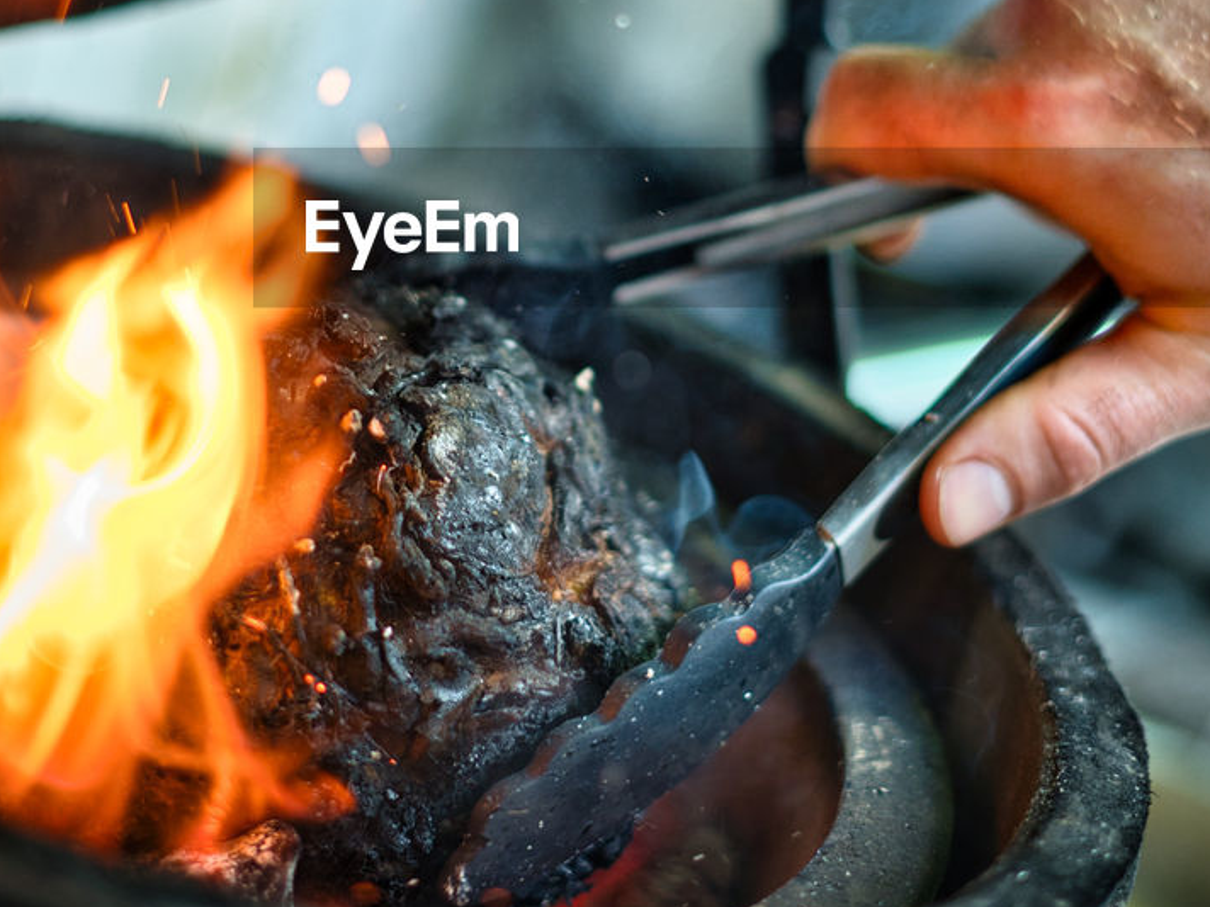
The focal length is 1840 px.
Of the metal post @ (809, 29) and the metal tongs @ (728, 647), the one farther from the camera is the metal post.
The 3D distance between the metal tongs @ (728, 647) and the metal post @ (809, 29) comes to 268 mm.
